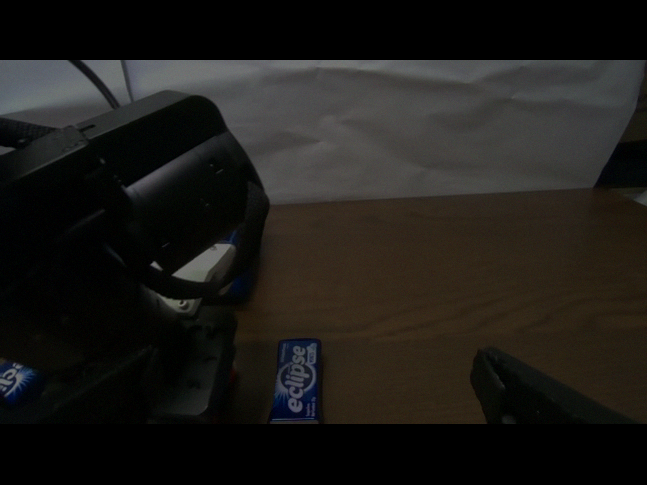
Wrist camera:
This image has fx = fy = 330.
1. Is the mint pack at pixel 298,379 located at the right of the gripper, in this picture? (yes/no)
no
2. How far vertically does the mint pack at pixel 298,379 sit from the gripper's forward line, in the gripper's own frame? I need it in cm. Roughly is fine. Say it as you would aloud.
down fifteen centimetres
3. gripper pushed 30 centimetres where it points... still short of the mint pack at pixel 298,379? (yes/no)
no
